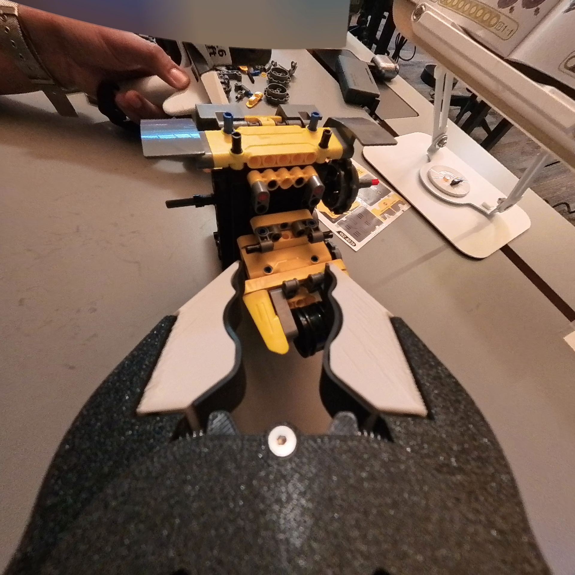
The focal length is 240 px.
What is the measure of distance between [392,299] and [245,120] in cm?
19.9

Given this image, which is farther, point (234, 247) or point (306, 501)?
point (234, 247)

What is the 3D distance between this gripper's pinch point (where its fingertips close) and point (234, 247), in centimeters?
3.9

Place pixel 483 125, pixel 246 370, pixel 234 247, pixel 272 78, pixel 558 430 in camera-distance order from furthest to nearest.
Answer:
pixel 483 125, pixel 272 78, pixel 558 430, pixel 246 370, pixel 234 247

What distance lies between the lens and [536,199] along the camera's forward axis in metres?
0.382

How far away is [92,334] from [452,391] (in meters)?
0.220

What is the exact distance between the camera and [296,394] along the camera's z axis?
18.4 centimetres

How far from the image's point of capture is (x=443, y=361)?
0.721 ft

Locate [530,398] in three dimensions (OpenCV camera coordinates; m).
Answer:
(0.219, 0.100, 0.217)

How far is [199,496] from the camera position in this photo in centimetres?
4.4

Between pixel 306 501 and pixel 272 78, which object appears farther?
pixel 272 78

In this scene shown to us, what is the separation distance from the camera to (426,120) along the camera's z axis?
0.444m

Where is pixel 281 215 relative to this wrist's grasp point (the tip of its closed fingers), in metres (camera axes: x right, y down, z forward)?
(-0.003, -0.029, -0.009)

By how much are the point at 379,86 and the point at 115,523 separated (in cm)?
65.3

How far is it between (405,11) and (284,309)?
35.8 centimetres

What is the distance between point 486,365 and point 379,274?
0.127 m

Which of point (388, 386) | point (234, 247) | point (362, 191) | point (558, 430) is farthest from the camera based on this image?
point (362, 191)

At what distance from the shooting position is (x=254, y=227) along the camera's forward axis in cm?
13.8

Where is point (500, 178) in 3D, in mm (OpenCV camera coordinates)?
(345, -177, 392)

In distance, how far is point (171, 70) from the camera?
22.5 cm

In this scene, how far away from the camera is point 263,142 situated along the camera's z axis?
0.121 meters

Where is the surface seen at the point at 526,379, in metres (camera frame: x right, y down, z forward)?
(0.224, 0.086, 0.226)

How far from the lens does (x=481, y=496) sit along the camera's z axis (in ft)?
0.155

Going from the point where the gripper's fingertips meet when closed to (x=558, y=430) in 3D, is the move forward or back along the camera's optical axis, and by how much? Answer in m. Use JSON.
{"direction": "forward", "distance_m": 0.055}

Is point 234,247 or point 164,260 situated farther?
point 164,260

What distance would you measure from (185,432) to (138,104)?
31.2 centimetres

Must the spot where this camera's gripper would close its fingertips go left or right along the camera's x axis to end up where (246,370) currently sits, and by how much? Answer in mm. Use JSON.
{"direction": "left", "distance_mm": 31}
